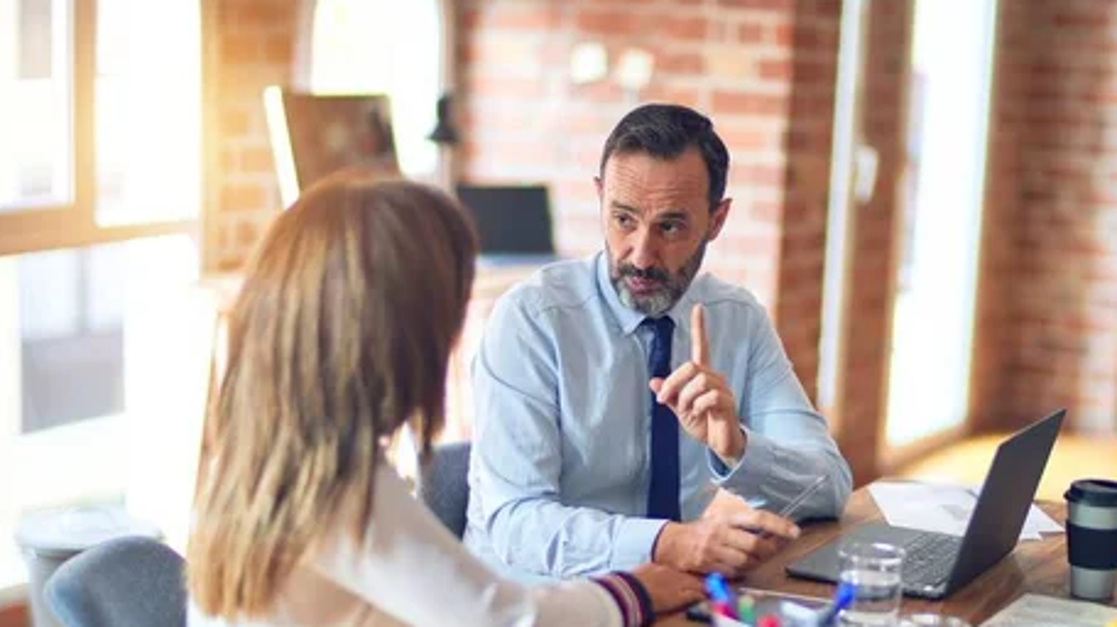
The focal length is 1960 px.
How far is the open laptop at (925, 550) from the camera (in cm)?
266.4
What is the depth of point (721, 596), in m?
2.235
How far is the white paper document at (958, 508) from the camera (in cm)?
305.5
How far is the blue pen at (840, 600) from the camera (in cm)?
227.6
